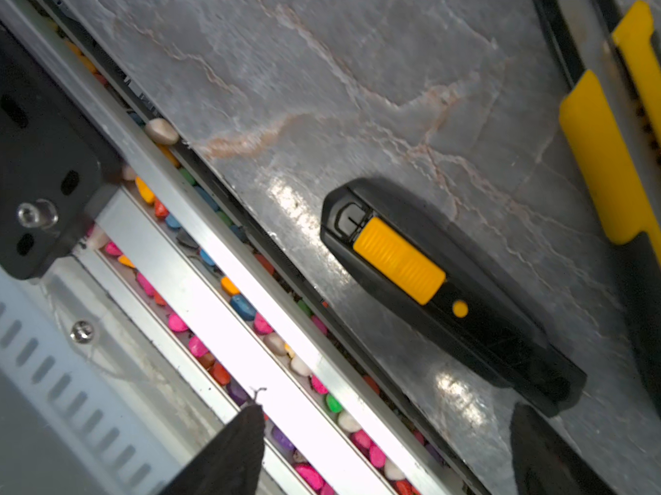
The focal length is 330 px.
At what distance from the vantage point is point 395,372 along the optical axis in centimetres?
12.9

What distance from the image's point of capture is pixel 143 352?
0.159 m

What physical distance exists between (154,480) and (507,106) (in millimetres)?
211

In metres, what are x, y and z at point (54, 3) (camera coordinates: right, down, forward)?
(-0.115, -0.097, 0.160)

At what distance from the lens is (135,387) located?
0.536 feet

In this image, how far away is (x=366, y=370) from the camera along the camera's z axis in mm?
140

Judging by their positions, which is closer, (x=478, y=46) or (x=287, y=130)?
(x=478, y=46)

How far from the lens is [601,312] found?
0.105 meters

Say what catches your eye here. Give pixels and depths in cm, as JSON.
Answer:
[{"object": "yellow slider", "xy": [399, 260], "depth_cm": 10.9}]

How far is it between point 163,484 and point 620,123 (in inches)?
8.89

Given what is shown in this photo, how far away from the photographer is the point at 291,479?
0.153 meters

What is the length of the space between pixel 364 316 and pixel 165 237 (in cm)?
9.1

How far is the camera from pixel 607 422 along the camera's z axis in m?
0.109

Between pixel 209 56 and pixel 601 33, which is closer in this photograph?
pixel 601 33

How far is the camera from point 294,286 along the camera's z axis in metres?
0.142

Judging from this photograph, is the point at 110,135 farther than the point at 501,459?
Yes

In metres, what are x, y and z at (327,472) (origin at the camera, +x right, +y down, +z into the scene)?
(0.000, 0.092, 0.148)

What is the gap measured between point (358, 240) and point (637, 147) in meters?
0.090
